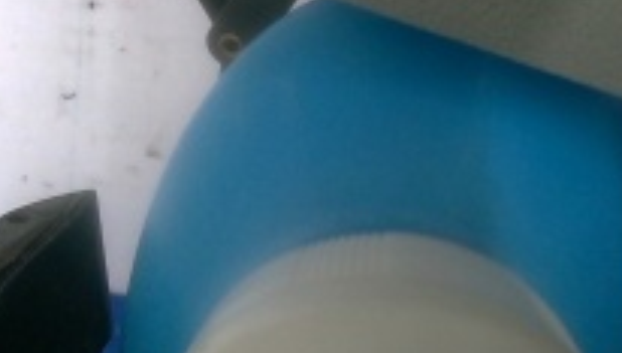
Input: Compute the depth of the point at column 496, row 70 in camera coordinates.
1: 0.5 inches 2: 3.1 inches 3: 0.9 inches 4: 1.7 inches
Output: 2: 3.1 inches
Input: Would the point at column 113, row 191 be more than 20 inches from the camera in this shot?
1: Yes 2: No
Output: 2: No
Input: What's the z-distance of the point at column 52, row 167 from the camera?
1: 13.4 inches 2: 23.1 inches 3: 7.8 inches
Output: 1: 13.4 inches
Input: The point at column 67, row 321 and the point at column 490, row 155: which is further from the camera?
1: the point at column 67, row 321 2: the point at column 490, row 155
Output: 1: the point at column 67, row 321
Input: Work out how far the point at column 49, row 82 is from the camera's viewpoint.
1: 13.0 inches 2: 20.7 inches
Output: 1: 13.0 inches
Input: Estimate how far from the lens the point at column 481, row 98 is.
1: 1.4 inches 2: 0.7 inches 3: 3.1 inches
Output: 3: 3.1 inches
Input: Find the distance between the point at column 67, row 321 and the point at column 490, row 155.
1: 0.5 inches 2: 2.8 inches 3: 0.9 inches 4: 1.6 inches
Output: 2: 2.8 inches
Input: Calculate the distance from the point at column 49, row 82 to the point at column 52, row 167.
1: 1.1 inches 2: 1.7 inches 3: 0.7 inches 4: 2.8 inches
Output: 2: 1.7 inches
